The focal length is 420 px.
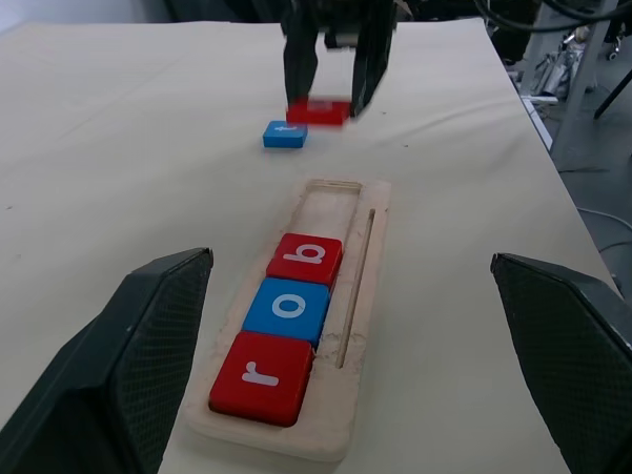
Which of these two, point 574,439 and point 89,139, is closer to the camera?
point 574,439

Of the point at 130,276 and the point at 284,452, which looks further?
the point at 284,452

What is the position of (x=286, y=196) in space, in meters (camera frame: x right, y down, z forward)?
(-0.020, -0.028, 0.283)

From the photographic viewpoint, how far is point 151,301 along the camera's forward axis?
69mm

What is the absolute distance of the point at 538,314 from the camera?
0.266ft

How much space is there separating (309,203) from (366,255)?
66 mm

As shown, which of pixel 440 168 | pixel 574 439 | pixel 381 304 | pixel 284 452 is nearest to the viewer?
pixel 574 439

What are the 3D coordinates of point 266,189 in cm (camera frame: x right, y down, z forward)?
(-3.4, -3.3, 29.2)

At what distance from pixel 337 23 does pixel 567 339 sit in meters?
0.23

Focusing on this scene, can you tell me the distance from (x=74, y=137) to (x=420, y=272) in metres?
0.34

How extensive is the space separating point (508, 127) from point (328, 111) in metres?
0.20

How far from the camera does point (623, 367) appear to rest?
0.06m

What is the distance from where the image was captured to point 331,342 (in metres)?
0.18

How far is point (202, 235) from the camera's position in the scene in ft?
0.83

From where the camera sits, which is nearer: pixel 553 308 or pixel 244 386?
pixel 553 308

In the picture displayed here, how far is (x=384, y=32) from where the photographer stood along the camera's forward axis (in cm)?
23.5

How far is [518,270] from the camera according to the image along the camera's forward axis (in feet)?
0.29

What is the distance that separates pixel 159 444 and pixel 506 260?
80 millimetres

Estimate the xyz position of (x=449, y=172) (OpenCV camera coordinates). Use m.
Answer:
(0.097, -0.047, 0.302)

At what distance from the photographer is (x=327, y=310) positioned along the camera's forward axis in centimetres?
18.9

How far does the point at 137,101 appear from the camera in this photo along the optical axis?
1.463 ft

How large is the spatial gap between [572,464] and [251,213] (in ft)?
0.73

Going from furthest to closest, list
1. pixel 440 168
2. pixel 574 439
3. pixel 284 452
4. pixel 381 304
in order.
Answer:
1. pixel 440 168
2. pixel 381 304
3. pixel 284 452
4. pixel 574 439
